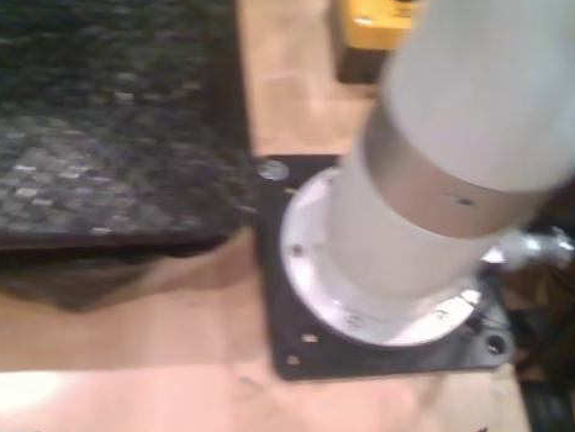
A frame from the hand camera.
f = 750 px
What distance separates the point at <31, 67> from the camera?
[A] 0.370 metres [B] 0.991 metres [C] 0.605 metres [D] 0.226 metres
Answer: [A]
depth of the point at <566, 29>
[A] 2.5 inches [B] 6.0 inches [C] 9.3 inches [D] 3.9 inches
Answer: [C]
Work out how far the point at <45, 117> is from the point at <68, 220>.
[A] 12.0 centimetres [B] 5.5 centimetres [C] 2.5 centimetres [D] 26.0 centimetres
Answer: [B]
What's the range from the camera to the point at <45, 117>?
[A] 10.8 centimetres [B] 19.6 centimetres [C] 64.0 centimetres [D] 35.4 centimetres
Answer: [D]
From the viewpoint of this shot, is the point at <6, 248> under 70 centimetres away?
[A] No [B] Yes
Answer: [B]
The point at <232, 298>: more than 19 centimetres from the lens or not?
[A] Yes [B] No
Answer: [A]
